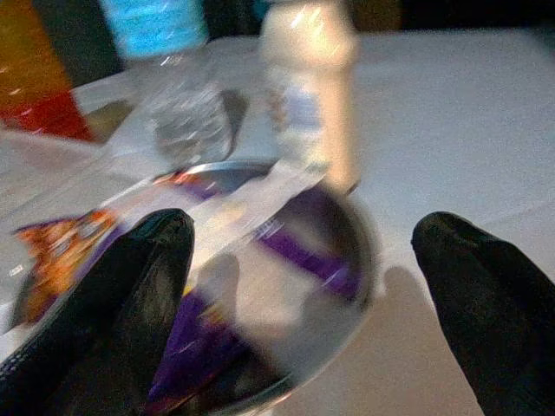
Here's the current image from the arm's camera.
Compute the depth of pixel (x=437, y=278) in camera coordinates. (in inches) 3.5 inches
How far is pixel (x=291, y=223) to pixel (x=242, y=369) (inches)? 3.1 inches
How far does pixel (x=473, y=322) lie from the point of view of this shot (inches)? 2.9 inches
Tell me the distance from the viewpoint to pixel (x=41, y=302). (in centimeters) 14.9 centimeters
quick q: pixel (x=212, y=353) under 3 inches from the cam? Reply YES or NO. NO
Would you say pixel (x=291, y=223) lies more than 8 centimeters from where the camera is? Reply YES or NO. YES
